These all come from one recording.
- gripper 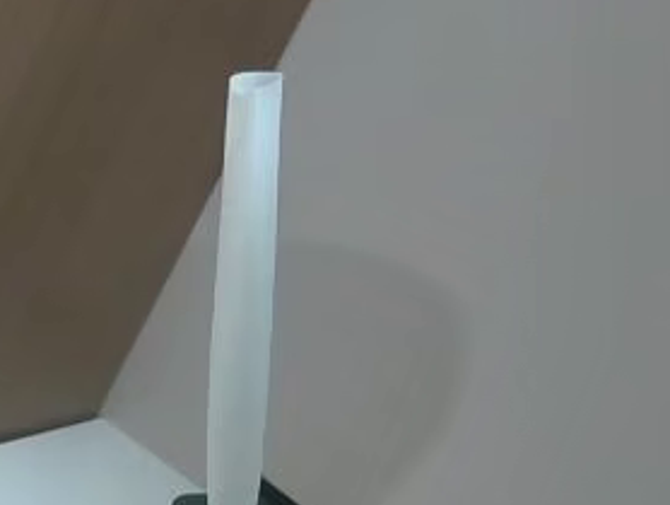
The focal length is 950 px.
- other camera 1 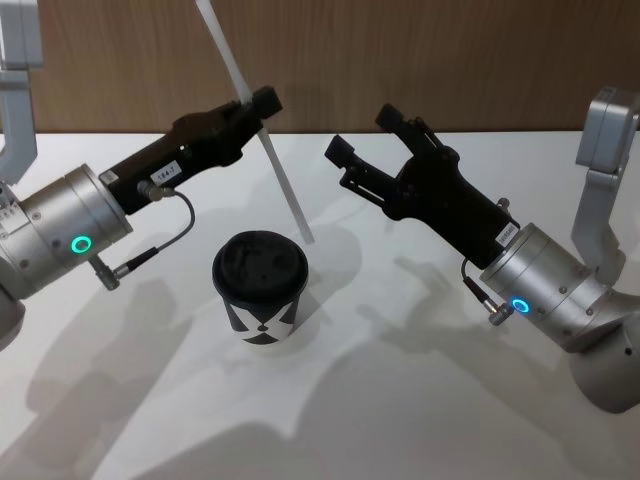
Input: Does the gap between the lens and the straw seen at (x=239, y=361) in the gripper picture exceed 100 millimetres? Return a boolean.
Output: true
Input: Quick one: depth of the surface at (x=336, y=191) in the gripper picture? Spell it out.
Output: seven hundred eighty-seven millimetres
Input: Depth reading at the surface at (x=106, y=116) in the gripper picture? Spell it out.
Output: six hundred nine millimetres
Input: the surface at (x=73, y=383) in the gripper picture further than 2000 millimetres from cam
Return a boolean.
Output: false
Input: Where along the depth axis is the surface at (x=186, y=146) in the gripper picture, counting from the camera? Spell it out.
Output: seven hundred thirty-five millimetres
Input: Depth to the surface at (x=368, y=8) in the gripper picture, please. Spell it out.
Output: seven hundred seventy-seven millimetres
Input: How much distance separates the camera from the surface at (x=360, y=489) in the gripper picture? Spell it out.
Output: seven hundred eighty-five millimetres
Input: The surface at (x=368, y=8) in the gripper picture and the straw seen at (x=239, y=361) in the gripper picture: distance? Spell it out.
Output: six hundred forty-nine millimetres
